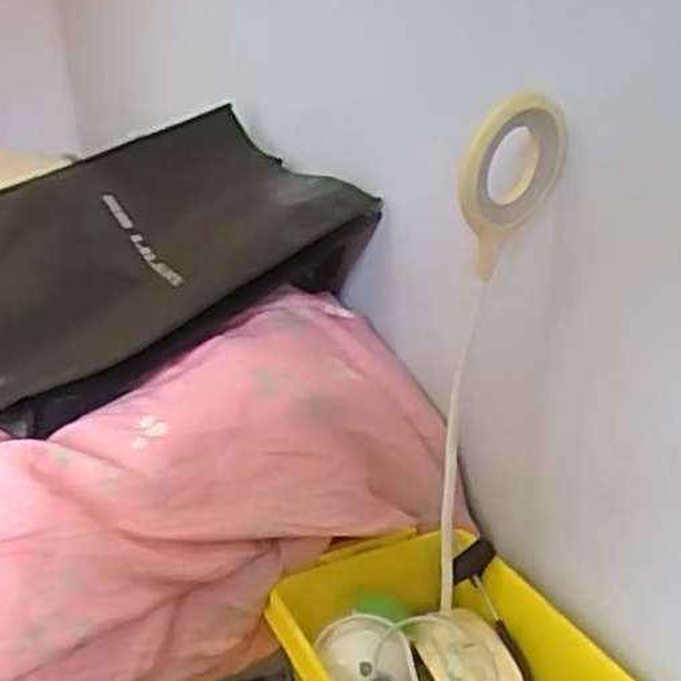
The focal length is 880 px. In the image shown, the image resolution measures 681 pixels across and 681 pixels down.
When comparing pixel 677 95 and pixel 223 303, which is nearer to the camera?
pixel 677 95

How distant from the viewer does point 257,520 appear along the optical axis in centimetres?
71.5

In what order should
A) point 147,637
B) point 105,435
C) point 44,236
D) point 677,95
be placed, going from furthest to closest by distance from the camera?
1. point 44,236
2. point 105,435
3. point 147,637
4. point 677,95

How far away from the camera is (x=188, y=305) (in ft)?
2.800

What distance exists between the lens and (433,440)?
0.840 metres

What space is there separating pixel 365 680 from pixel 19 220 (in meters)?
0.657

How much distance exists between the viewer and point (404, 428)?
0.817 metres

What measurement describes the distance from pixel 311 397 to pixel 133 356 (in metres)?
0.172

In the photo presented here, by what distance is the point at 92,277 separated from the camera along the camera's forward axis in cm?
96.2

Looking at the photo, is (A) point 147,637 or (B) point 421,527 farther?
(B) point 421,527

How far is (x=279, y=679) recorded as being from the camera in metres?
0.815

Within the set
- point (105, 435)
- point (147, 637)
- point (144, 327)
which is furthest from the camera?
point (144, 327)

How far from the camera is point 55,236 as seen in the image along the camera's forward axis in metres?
0.998

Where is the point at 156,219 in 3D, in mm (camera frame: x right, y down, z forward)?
(-209, -138, 1000)

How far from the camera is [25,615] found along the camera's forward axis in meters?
0.652

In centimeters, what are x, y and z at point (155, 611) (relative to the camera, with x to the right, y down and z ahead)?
(-14.4, 21.0, 67.7)

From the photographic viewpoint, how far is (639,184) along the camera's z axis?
25.48 inches

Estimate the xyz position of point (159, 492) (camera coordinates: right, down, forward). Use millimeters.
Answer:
(-148, 124, 712)

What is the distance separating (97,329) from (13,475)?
23.1 centimetres

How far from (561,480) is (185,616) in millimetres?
342

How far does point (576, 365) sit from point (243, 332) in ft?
1.071

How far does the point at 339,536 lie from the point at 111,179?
0.538 metres
